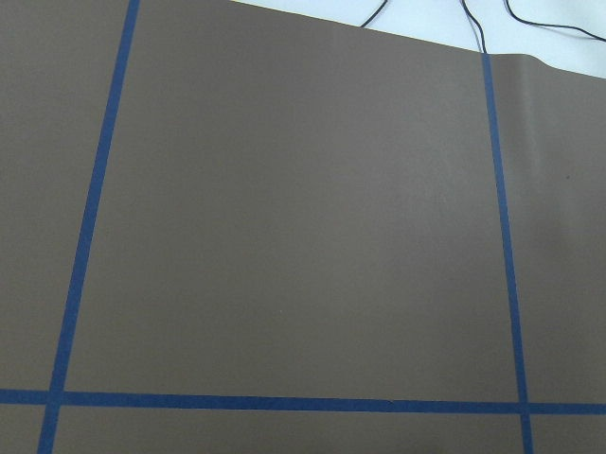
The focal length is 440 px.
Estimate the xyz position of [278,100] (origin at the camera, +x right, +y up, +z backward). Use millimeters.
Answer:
(-25, 130, -446)

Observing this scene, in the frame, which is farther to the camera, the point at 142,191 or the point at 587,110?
the point at 587,110

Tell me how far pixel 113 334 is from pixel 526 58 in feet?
1.817

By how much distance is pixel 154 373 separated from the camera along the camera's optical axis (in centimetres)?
34.9

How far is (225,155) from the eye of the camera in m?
0.416

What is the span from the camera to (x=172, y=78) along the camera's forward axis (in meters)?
0.427

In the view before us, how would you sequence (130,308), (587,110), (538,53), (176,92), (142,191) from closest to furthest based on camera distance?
(130,308)
(142,191)
(176,92)
(587,110)
(538,53)

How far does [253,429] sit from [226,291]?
114mm

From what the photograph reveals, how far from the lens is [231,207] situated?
403mm

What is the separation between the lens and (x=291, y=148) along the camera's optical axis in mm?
434

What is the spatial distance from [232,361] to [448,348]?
7.84 inches

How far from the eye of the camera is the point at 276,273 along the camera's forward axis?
1.293 ft

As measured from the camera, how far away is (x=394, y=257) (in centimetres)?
42.5

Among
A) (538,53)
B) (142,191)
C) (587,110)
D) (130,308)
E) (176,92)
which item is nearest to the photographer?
(130,308)

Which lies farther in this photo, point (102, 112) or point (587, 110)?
point (587, 110)

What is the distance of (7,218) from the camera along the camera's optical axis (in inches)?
14.09

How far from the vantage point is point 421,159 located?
46.4 centimetres

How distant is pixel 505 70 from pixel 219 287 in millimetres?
423

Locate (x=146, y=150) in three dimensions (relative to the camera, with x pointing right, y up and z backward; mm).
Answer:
(-143, 71, -400)

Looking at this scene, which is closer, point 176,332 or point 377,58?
point 176,332

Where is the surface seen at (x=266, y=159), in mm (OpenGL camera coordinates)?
(-35, 67, -425)

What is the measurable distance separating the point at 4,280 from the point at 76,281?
0.053 metres

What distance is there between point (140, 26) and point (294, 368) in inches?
14.18
